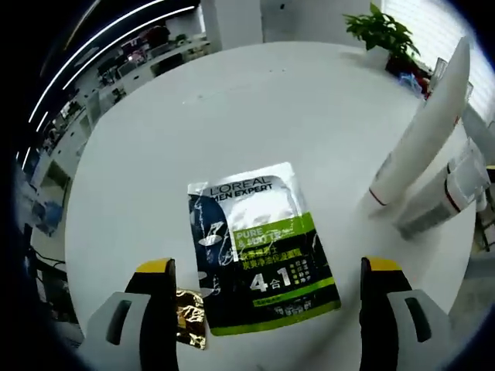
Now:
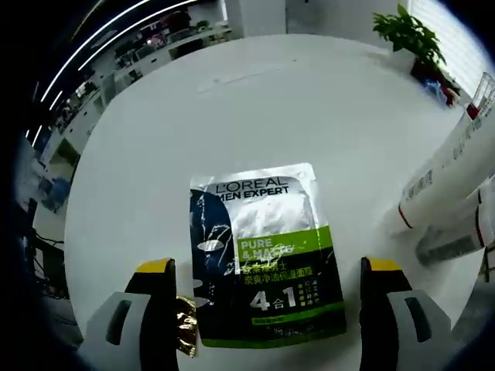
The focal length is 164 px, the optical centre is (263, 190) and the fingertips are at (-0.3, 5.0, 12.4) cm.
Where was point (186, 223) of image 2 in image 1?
[187, 224]
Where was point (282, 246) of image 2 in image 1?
[271, 233]
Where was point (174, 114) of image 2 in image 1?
[165, 129]
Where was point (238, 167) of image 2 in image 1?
[227, 171]
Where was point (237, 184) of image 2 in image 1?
[228, 186]
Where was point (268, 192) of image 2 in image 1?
[255, 190]
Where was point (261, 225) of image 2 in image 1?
[252, 217]
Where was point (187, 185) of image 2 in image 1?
[183, 191]
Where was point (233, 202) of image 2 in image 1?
[226, 201]
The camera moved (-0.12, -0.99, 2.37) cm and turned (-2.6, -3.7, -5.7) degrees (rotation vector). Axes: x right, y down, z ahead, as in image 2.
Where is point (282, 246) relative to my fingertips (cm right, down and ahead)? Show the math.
Match in image 1: (271, 233)
Lens distortion: small
With the camera's turn undone = (271, 233) rotated by (2.6, 3.7, 5.7) degrees = (278, 226)
Parallax in y = 226 - 246 = -20 px
Pixels from centre = 226 - 190 = 36 px
Depth = (focal length * move down - pixels from centre * move ahead) / parallax = (164 * (-0.99) - 36 * 2.37) / (-20) = (-162.36 - 85.32) / (-20) = -247.68 / (-20) = 12.4 cm
Right of the camera = (x - centre x) * depth / focal length = (282 - 263) * 12.4 / 164 = 1.4 cm
Down from the camera = (y - centre y) * depth / focal length = (246 - 190) * 12.4 / 164 = 4.2 cm
From the fingertips = (right, down, depth) - fingertips = (1.4, 4.2, 12.4) - (-0.3, 5.0, 12.4) = (1.7, -0.8, 0.0) cm
Would the fingertips close on that exact spot? yes
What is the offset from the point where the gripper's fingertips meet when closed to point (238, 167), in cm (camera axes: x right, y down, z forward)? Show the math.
Match in image 1: (227, 171)
Lens distortion: small
With the camera's turn undone = (227, 171) rotated by (2.6, 3.7, 5.7) degrees = (240, 161)
Parallax in y = 161 - 167 = -6 px, too small to triangulate
Estimated depth ~ 16.1 cm
Right of the camera = (x - centre x) * depth / focal length = (238 - 263) * 16.1 / 164 = -2.5 cm
Down from the camera = (y - centre y) * depth / focal length = (167 - 190) * 16.1 / 164 = -2.3 cm
From the fingertips = (right, down, depth) - fingertips = (-2.5, -2.3, 16.1) - (-0.3, 5.0, 12.4) = (-2.2, -7.3, 3.7) cm
Would the fingertips close on that exact spot? no
